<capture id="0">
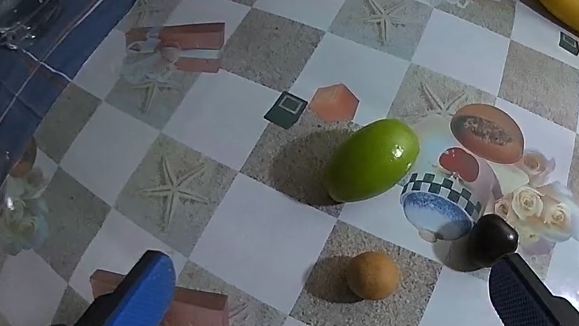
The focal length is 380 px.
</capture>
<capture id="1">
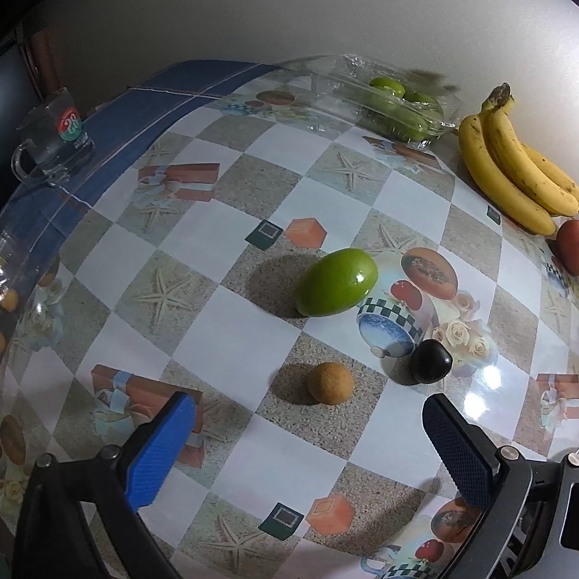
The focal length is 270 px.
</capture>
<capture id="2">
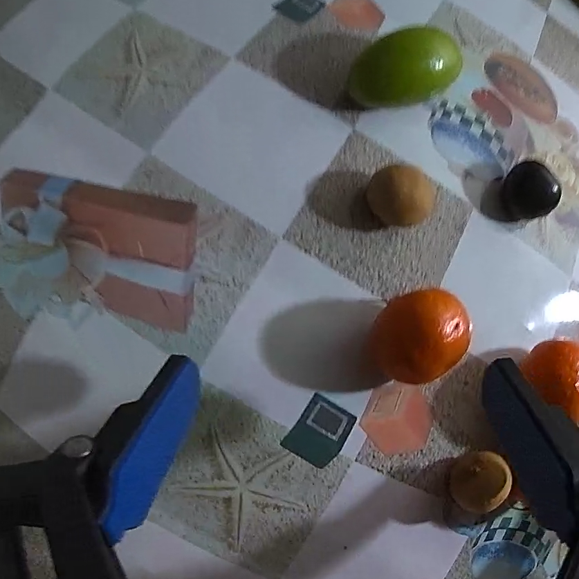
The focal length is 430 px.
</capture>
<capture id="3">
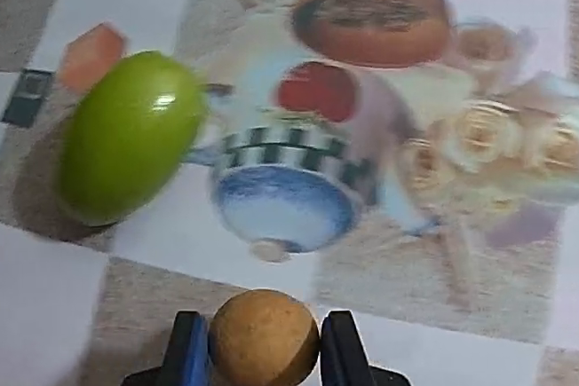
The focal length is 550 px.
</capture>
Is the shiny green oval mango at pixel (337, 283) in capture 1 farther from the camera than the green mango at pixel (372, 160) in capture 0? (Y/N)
N

